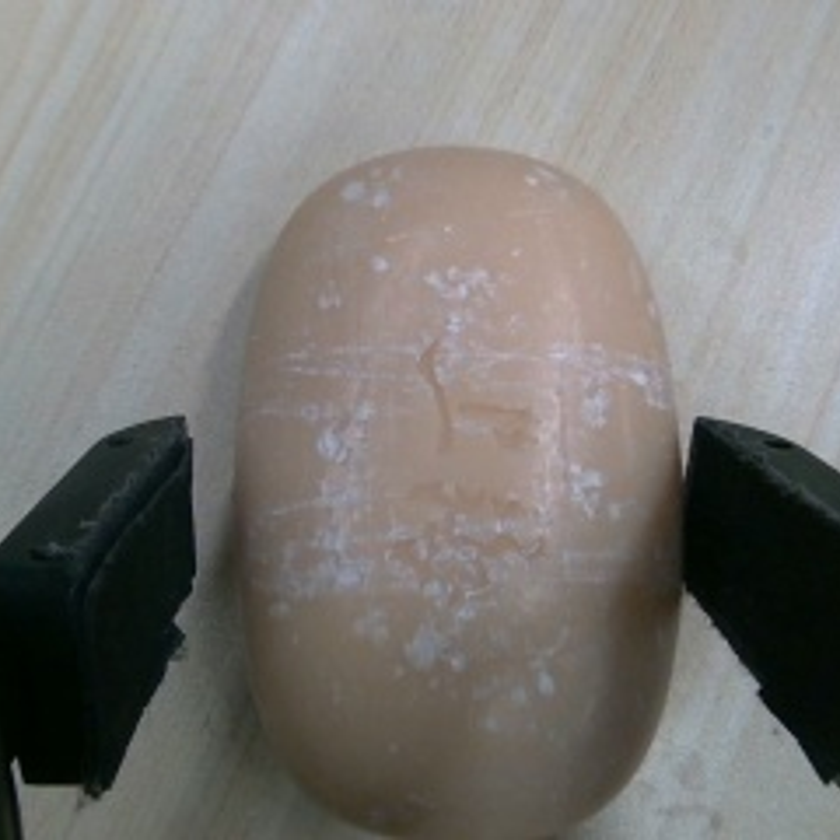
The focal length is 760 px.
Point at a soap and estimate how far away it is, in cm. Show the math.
Location: (456, 498)
Edges: (236, 491), (677, 491)
Size in pixels = 677 − 236 = 441 px
True size ≈ 4.8 cm
Depth = focal length × true size ÷ size in pixels = 760 × 4.8 ÷ 441 = 8.3 cm
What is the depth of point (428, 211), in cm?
9.8
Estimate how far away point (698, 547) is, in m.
0.092
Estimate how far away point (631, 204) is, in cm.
12.3
